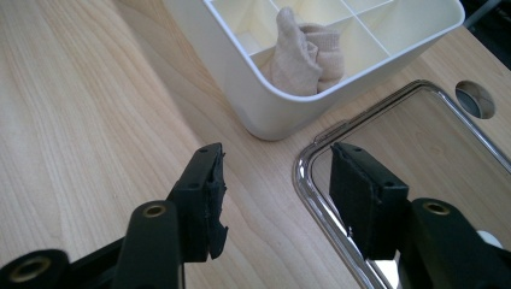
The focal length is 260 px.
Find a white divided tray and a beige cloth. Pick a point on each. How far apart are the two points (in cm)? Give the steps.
White divided tray: at (389, 29), depth ~ 26.2 cm
Beige cloth: at (304, 69), depth ~ 16.6 cm
Difference across the image ~ 12.5 cm
Depth difference = 26.2 - 16.6 = 9.6 cm
Distance = sqrt(difference across the image**2 + depth difference**2) = sqrt(12.5**2 + 9.6**2) = 15.8 cm
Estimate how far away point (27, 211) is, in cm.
16.7
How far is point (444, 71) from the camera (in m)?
0.295
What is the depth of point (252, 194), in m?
0.199
